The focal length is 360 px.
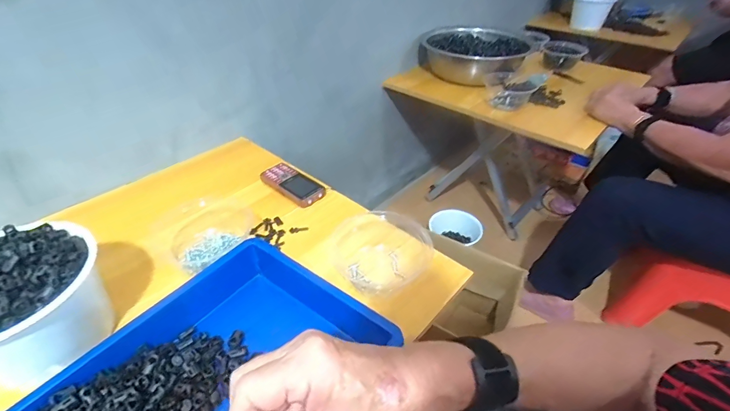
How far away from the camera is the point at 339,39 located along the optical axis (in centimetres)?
103.0

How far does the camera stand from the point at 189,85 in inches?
28.24

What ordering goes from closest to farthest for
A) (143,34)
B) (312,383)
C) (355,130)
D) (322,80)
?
1. (312,383)
2. (143,34)
3. (322,80)
4. (355,130)

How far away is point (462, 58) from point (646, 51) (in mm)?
1146

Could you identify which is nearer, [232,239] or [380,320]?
[380,320]

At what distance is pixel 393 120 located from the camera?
1.240 m

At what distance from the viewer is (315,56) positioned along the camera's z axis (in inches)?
41.23

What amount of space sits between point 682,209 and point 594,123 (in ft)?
1.090

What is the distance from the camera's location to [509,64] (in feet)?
3.364

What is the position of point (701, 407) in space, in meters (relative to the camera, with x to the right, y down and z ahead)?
(0.217, 0.130, 0.232)

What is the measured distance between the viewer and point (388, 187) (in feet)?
4.470

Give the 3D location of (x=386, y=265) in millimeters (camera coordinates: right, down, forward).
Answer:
(31, 86, 514)

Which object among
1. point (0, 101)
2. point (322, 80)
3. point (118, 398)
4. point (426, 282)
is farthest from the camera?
point (322, 80)

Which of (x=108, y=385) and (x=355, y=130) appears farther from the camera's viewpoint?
(x=355, y=130)

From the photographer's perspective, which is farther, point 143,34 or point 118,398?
point 143,34

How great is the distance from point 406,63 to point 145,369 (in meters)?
1.161

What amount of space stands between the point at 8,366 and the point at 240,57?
0.638 m

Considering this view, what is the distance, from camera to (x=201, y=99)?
745 mm

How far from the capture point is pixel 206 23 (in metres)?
0.696

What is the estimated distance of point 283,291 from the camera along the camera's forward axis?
1.583ft

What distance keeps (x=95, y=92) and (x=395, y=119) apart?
85.7 cm

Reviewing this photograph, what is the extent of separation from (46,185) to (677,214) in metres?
1.193

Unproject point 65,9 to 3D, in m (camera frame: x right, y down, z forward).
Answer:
(-0.449, -0.295, 0.539)
